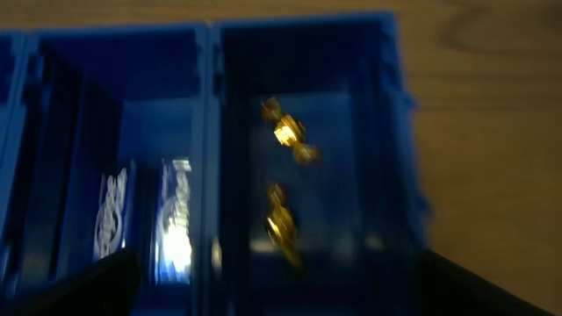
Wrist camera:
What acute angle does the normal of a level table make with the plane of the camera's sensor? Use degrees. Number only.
75

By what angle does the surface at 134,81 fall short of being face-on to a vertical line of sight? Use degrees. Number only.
89

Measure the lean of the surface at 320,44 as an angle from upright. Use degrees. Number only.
2

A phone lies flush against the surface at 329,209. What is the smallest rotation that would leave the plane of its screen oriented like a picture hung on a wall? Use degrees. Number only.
87

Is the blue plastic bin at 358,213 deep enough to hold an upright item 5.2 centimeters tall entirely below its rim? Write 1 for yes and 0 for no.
1

